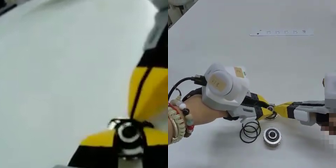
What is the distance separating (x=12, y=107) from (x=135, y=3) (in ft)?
1.477

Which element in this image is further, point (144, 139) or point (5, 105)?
point (5, 105)

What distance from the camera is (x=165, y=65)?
0.106 meters

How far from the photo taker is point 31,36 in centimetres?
39.8

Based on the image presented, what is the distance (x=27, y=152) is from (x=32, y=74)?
0.143 metres

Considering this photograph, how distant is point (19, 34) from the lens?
446mm

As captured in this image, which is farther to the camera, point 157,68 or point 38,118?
point 38,118

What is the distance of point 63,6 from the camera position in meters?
0.571

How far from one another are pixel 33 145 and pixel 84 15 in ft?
1.240

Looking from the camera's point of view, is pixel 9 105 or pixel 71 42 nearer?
pixel 9 105

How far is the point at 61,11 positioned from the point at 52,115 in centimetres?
45.4

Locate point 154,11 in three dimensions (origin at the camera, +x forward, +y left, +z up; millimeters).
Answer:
(340, -187, 197)

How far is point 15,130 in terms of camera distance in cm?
18.2

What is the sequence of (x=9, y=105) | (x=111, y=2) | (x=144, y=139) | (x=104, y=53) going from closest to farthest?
(x=144, y=139), (x=9, y=105), (x=104, y=53), (x=111, y=2)

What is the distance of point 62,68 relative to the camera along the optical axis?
25.1 cm

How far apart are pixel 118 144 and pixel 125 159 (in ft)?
0.068

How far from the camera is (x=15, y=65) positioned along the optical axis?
0.300 m

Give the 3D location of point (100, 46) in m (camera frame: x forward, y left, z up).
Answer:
(0.270, -0.030, 0.070)

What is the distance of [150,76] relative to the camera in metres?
0.115

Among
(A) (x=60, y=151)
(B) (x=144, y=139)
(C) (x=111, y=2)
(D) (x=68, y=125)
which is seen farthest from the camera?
(C) (x=111, y=2)

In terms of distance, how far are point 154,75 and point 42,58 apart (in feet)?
0.760

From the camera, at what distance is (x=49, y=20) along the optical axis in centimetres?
46.2

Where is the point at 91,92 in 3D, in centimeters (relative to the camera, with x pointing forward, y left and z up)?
(19.6, -0.9, -1.1)
